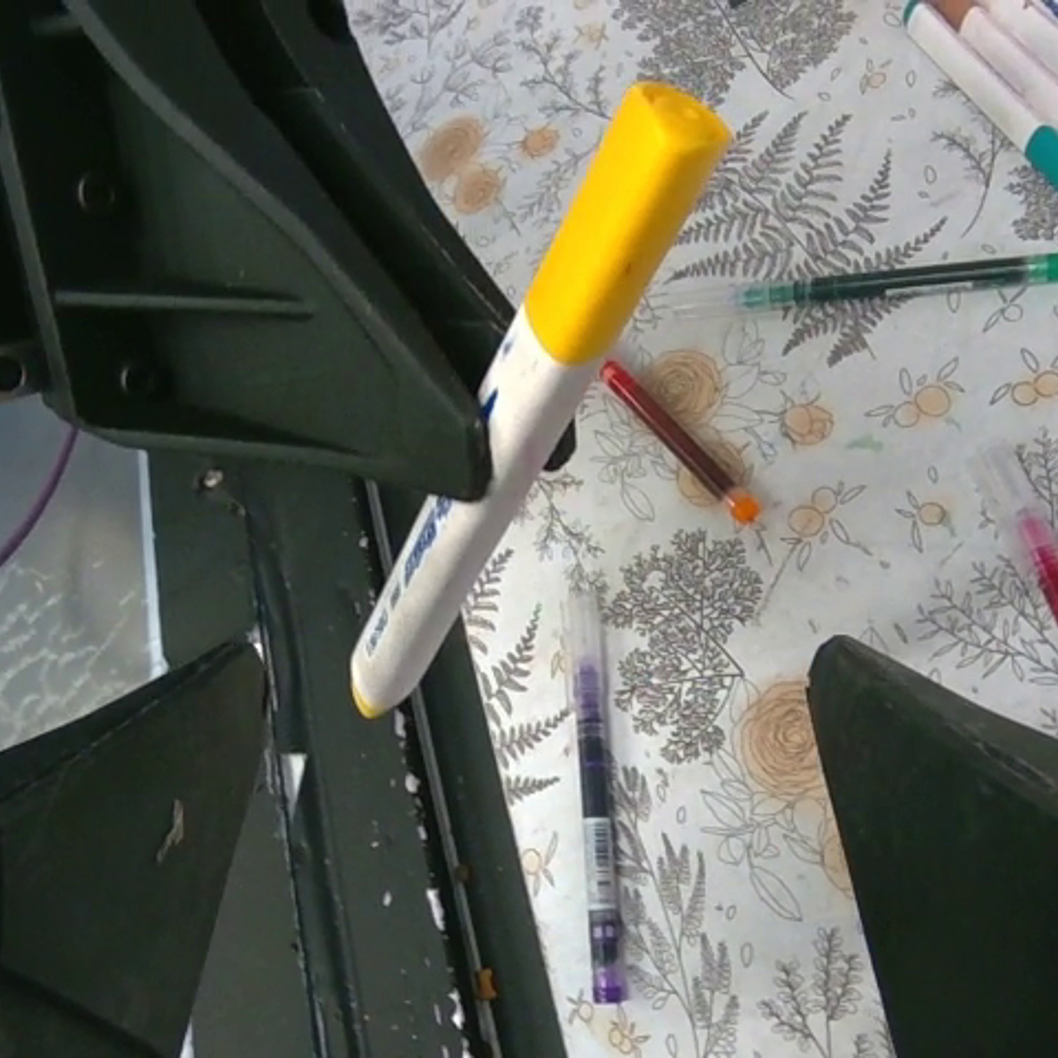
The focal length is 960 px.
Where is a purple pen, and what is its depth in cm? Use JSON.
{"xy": [583, 607], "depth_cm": 36.1}
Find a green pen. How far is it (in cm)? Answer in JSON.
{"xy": [1030, 270], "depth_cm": 33.0}
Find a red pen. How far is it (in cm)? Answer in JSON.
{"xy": [1003, 483], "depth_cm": 31.1}
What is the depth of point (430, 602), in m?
0.150
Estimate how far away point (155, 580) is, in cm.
47.9
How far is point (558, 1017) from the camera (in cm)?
31.7
